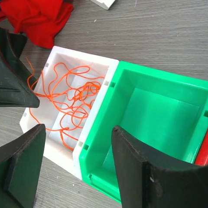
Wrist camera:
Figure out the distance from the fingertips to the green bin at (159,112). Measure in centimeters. 18.5cm
